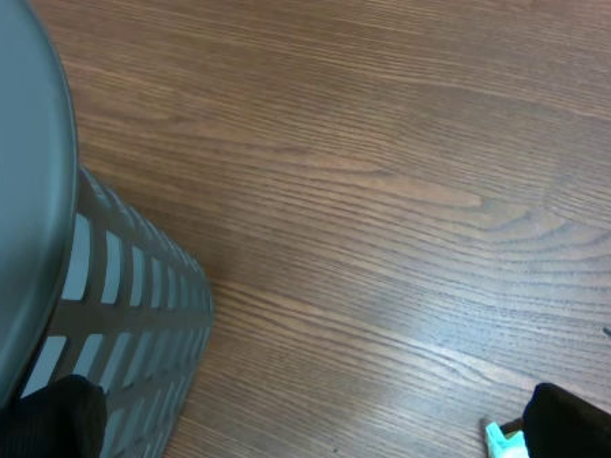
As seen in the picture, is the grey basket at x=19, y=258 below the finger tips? No.
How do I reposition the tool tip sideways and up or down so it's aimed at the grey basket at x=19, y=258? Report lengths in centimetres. Depth aside, aligning with the grey basket needs a move of 5.3 cm left and 3.4 cm up.
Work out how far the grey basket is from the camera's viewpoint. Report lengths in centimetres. The camera is separated from the grey basket by 8.2 cm.
